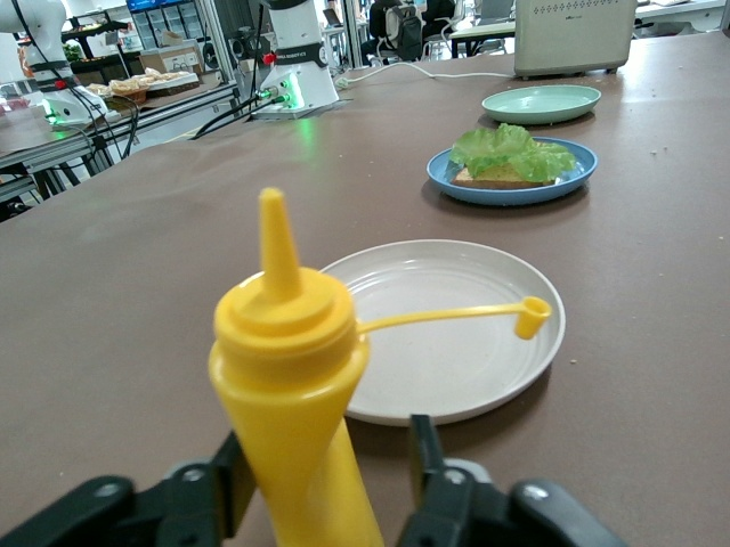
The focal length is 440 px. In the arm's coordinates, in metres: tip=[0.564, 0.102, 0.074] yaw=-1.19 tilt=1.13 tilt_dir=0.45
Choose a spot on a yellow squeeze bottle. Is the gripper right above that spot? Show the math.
Yellow squeeze bottle: at (290, 352)
Spot straight below the gripper: (360, 507)
Error right in the image ≈ 0.006 m, after correcting for the viewing angle (in raw pixels, the point is left of the landing spot)
Error up in the image ≈ -0.037 m, after correcting for the viewing angle (in raw pixels, the point is above the landing spot)
Image right, in the arm's axes = (cos(yaw), sin(yaw)) = (cos(-1.19), sin(-1.19)) = (0.372, -0.928)
Image up, in the arm's axes = (-sin(yaw), cos(yaw)) = (0.928, 0.372)
Move = error right · image right + error up · image up = 0.006 · (0.372, -0.928) + (-0.037) · (0.928, 0.372) = (-0.032, -0.019) m
Target = tip + move = (0.564, 0.102) + (-0.032, -0.019) = (0.532, 0.083) m
Length of the move = √((-0.032)² + (-0.019)²) = 0.037 m
Lined up (within 0.02 m)? 0.037 ≥ 0.02, so no
